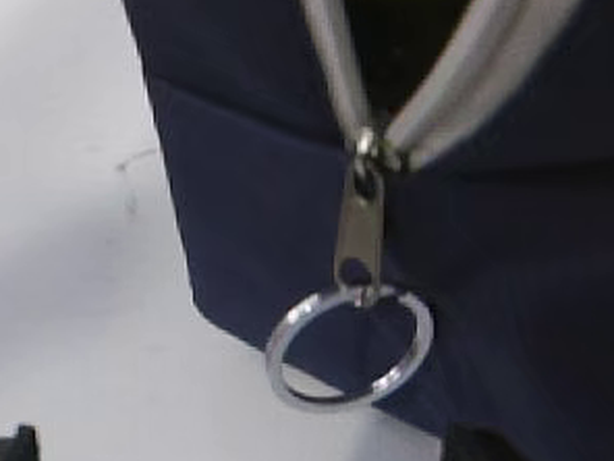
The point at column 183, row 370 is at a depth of 25 cm.
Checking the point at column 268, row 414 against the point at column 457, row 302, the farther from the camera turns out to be the point at column 268, row 414.
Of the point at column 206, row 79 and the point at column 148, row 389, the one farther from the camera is the point at column 148, row 389.
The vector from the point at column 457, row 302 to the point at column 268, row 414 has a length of 9 cm.
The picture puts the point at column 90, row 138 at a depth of 33 cm.
